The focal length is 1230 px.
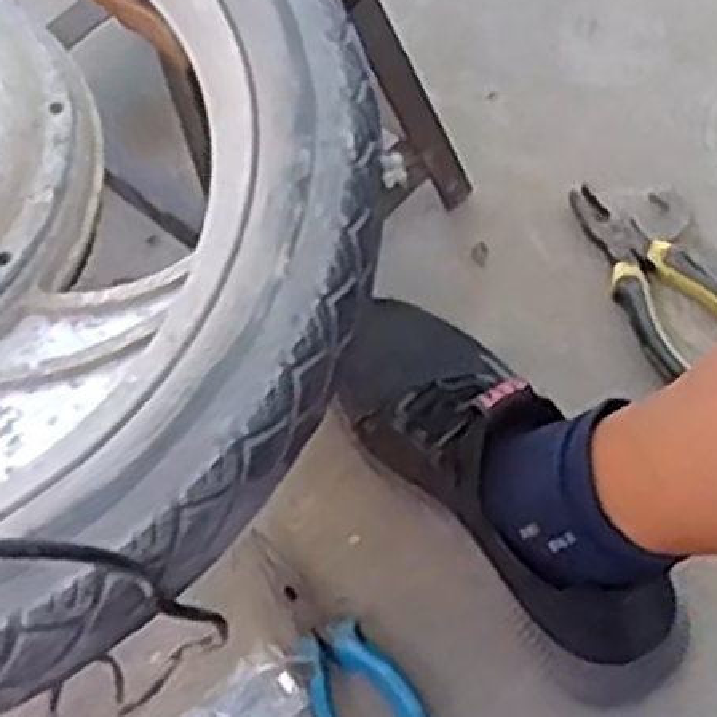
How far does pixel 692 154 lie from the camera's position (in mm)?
862

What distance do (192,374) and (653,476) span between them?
0.229 m

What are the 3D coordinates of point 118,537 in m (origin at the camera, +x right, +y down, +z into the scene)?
(-0.080, 0.059, 0.424)

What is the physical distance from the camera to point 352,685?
0.718 m

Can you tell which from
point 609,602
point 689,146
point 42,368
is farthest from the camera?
point 689,146

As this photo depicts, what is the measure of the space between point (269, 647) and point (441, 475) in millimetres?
146

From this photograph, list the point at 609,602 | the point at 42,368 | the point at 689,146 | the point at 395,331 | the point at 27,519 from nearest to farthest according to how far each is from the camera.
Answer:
the point at 27,519
the point at 42,368
the point at 609,602
the point at 395,331
the point at 689,146

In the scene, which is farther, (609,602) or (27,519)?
(609,602)

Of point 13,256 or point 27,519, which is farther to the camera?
point 13,256

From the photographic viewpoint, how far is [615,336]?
804 mm

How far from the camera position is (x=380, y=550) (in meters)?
0.762

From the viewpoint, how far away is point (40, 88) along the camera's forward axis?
20.11 inches

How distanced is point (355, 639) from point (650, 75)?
0.465m

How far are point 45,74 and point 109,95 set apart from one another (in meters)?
0.257

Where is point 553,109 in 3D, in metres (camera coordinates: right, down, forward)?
(0.143, -0.183, 0.882)

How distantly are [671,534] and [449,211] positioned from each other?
13.69 inches

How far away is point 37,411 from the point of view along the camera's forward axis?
47.7cm

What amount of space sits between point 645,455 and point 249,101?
241 millimetres

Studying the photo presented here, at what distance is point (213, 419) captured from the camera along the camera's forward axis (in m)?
0.439

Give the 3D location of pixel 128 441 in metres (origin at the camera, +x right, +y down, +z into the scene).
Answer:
(-0.081, 0.029, 0.444)

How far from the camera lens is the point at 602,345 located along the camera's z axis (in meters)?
0.802

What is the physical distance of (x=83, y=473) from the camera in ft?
1.448

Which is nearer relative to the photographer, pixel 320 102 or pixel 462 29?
pixel 320 102
